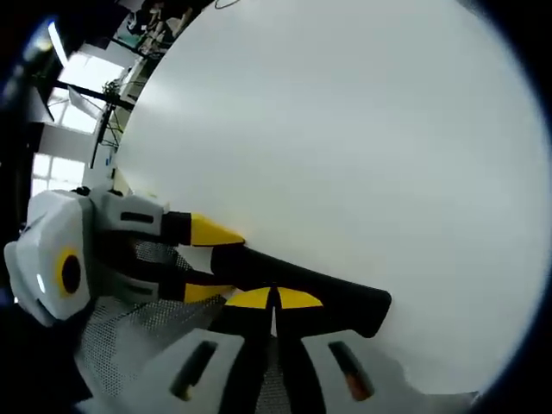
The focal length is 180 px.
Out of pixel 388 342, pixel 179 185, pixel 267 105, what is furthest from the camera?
pixel 179 185

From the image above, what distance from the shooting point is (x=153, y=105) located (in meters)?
0.350

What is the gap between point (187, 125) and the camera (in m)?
0.238

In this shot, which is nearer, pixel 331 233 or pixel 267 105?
pixel 331 233

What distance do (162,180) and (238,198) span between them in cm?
17.2

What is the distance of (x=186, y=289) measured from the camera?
12.9cm

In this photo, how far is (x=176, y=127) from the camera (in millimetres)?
256

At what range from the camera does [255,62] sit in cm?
18.9

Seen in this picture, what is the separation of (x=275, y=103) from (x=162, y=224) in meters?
0.155

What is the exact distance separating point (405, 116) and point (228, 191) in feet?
0.604

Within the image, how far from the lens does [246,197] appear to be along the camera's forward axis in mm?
173

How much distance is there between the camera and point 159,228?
116mm

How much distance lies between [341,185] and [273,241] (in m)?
0.073

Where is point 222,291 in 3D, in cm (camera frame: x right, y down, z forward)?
(-4.9, 8.0, 15.4)

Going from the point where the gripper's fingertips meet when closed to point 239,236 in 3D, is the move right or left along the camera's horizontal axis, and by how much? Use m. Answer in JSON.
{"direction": "left", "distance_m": 0.044}

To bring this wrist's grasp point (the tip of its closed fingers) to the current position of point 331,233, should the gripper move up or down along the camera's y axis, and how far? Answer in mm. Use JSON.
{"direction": "up", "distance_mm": 36}

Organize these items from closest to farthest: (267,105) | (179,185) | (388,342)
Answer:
1. (388,342)
2. (267,105)
3. (179,185)

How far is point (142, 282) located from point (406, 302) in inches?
8.27

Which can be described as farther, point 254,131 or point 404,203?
point 254,131

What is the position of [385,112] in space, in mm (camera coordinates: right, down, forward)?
(93, -80, 117)

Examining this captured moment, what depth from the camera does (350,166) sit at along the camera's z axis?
0.429 feet

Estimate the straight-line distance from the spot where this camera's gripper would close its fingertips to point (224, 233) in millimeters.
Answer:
67

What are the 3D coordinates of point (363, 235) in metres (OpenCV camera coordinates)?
(0.066, 0.020, 0.123)

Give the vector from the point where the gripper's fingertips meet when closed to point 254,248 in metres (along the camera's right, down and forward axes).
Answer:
(-0.030, -0.017, 0.037)

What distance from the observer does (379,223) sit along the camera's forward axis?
0.387 ft

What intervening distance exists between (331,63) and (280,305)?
0.220 meters

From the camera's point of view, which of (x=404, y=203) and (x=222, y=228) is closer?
(x=404, y=203)
